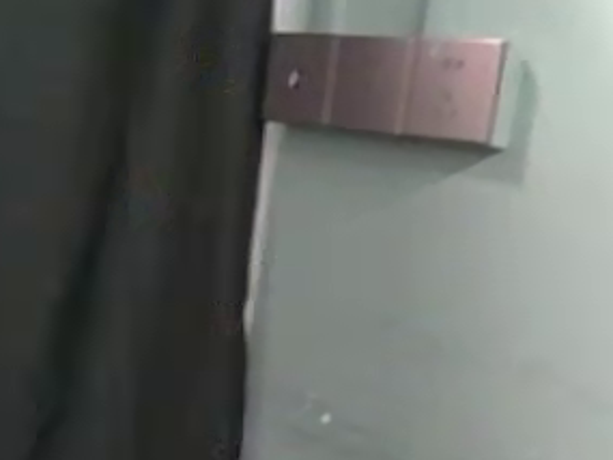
(1) Taking depth into account, what's the distance between the point at (317,387) and the point at (418,370)? Answer in m.
Solution: approximately 0.128 metres
(2) The point at (418,370) or the point at (596,11), which one's closer?
Solution: the point at (596,11)
(3) Is the point at (611,173) in front of the point at (265,155), as seen from the camera?
Solution: yes
(4) How far are the point at (48,265) and the point at (611,173) from each other? Answer in m.
Solution: approximately 0.517 metres
